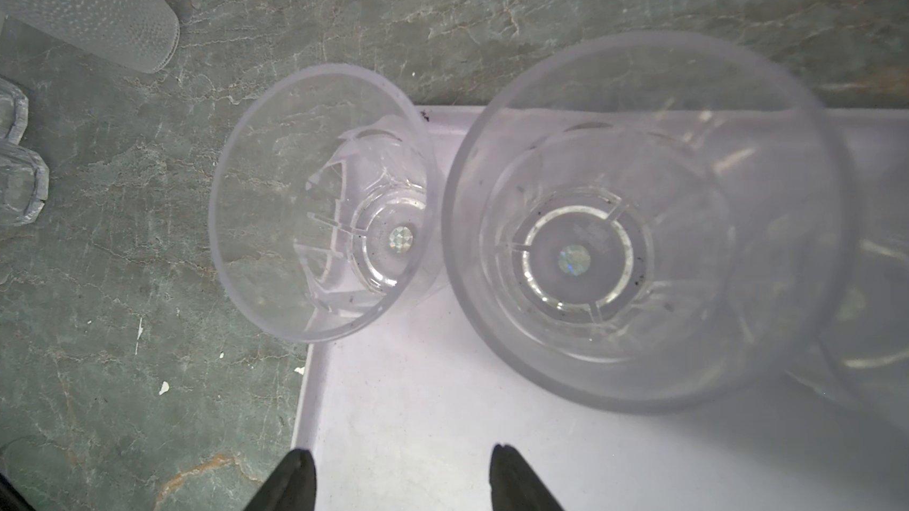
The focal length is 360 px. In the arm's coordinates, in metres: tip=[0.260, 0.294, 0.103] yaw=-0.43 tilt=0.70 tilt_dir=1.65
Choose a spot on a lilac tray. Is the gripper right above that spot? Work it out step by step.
Lilac tray: at (427, 441)
Spot straight below the gripper: (468, 391)
Gap right in the picture ≈ -0.021 m
Gap up in the picture ≈ -0.025 m
Picture right, in the arm's axes = (cos(yaw), sin(yaw)) = (cos(-0.43), sin(-0.43)) = (0.909, -0.417)
Picture up, in the arm's axes = (-sin(yaw), cos(yaw)) = (0.417, 0.909)
Move = gap right · picture right + gap up · picture up = -0.021 · (0.909, -0.417) + (-0.025) · (0.417, 0.909) = (-0.030, -0.014) m
New position = tip + move = (0.260, 0.294) + (-0.030, -0.014) = (0.230, 0.280) m
Length of the move = √((-0.030)² + (-0.014)²) = 0.033 m
Lined up (within 0.02 m)? 0.033 ≥ 0.02, so no
